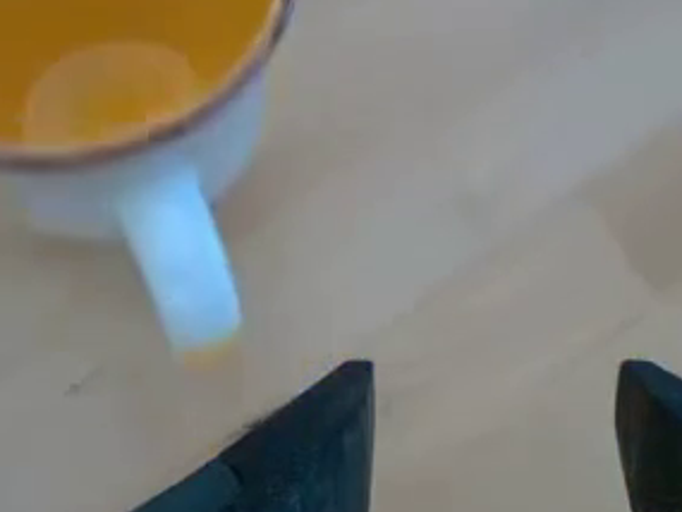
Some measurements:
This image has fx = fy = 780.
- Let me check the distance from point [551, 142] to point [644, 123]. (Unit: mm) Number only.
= 37
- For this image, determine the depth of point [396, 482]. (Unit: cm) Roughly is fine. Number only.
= 23
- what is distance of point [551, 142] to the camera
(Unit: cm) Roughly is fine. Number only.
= 25
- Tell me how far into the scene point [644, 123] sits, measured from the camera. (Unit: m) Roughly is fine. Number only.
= 0.26
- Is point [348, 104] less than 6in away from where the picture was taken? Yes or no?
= No.
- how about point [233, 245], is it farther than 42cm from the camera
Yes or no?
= No.
